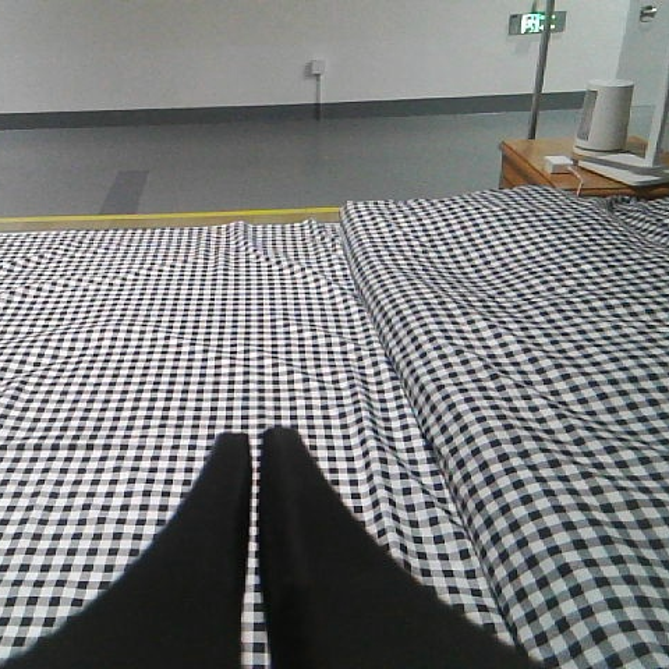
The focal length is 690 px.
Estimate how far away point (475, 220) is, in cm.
127.9
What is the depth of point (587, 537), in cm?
58.5
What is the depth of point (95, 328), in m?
1.120
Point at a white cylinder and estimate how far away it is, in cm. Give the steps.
Position in the image: (608, 96)
Edge pixels: (599, 150), (608, 79)
Apparent span = √((608 - 599)² + (150 - 79)²) = 72 px
Actual span ≈ 18.5 cm
Distance from the camera = focal length × actual span / apparent span = 690 × 18.5 / 72 = 177.3 cm
